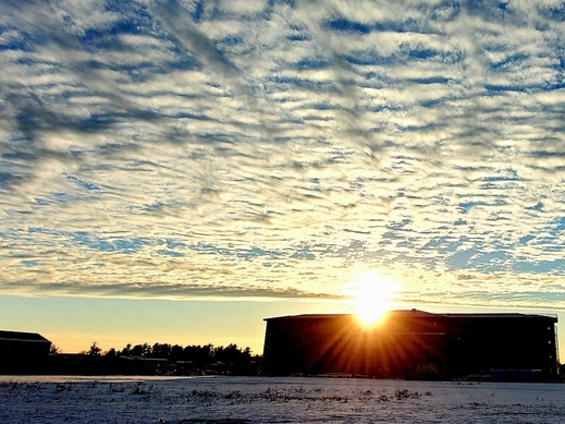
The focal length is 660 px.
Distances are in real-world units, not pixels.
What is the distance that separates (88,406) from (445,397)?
23027mm

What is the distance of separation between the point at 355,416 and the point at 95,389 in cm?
2417

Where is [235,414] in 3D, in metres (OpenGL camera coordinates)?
(-1.68, -7.51, -25.20)

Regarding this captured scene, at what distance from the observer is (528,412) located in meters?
28.6

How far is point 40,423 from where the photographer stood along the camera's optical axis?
66.2 ft

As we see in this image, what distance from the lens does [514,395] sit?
4680 centimetres

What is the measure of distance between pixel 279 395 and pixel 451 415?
17659mm

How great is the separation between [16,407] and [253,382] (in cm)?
4647

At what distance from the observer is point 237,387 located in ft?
177

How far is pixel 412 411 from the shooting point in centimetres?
2797

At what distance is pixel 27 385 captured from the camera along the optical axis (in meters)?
49.0

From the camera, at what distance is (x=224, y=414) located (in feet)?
82.4

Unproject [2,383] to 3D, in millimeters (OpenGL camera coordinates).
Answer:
(-20953, -12844, -52251)

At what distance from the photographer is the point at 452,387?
206 feet

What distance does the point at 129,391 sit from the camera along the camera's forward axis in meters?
41.3

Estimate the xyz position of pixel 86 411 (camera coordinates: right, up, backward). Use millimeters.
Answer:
(-7094, -7265, -25177)
